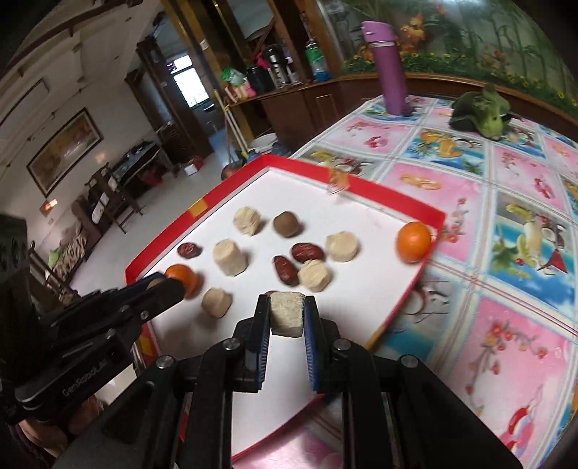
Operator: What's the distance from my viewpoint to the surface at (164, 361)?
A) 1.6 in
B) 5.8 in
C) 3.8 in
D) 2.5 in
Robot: D) 2.5 in
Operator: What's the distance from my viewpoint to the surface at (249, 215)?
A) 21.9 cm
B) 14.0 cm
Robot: A) 21.9 cm
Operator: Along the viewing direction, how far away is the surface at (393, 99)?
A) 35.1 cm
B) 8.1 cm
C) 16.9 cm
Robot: A) 35.1 cm
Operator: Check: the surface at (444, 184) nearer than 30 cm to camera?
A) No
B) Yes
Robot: B) Yes
